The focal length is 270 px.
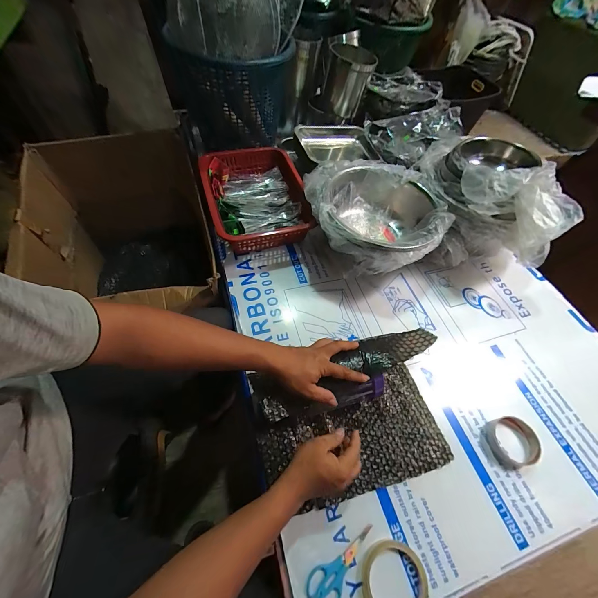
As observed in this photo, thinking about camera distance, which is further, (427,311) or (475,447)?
(427,311)

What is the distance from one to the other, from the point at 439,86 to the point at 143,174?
102.2 centimetres

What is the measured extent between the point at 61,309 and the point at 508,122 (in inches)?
114.11

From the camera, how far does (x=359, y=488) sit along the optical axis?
17.94 inches

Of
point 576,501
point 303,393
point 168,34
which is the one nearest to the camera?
point 303,393

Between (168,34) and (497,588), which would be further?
(497,588)

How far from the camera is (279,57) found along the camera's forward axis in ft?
2.08

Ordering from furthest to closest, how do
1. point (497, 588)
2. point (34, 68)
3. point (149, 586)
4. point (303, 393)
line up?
point (34, 68), point (497, 588), point (303, 393), point (149, 586)

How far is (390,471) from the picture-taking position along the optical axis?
472 millimetres

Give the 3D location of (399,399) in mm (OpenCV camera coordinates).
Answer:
(197, 197, 539)

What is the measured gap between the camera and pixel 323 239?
731mm

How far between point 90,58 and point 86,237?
2.658 feet

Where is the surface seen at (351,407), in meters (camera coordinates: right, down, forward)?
(0.099, 0.205, 0.519)

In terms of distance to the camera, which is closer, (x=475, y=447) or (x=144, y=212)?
(x=475, y=447)

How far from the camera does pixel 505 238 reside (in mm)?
600

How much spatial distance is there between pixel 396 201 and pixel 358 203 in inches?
3.91

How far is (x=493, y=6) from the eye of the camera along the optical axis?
173.5cm

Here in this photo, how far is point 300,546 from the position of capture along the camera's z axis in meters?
0.41

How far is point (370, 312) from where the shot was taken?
0.65m

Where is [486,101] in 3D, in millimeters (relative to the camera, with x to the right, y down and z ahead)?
(1102, -1164, 1609)

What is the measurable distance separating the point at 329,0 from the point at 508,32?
170.4 centimetres

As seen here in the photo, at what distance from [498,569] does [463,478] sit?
0.12 meters

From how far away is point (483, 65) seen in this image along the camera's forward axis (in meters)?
1.88
